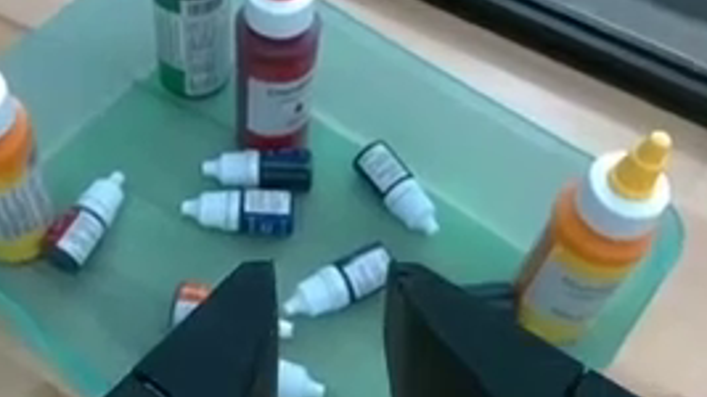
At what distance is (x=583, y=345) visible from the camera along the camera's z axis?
362 millimetres

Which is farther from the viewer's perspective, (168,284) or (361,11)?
(361,11)

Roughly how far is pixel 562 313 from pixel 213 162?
16.5 cm

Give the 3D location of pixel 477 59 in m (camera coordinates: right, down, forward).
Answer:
(0.064, -0.074, 0.460)

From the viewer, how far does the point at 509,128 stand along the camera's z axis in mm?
434

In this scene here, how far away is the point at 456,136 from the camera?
1.402 ft

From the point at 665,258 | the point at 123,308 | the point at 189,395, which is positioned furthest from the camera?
the point at 123,308

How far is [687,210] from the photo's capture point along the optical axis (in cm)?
42.1

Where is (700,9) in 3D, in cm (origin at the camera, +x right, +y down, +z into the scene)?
(68.8, -38.1, 178.1)

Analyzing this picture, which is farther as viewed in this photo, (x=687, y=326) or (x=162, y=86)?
(x=162, y=86)

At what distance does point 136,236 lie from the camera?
0.38m

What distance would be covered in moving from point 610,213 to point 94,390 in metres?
0.20

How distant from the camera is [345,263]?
0.36 m

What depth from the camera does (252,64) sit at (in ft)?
1.13

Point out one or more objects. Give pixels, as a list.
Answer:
- tray (459,260)

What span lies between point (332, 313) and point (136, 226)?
9.5 centimetres

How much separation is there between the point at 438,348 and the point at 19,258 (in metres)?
0.30

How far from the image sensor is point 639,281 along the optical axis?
1.167 feet
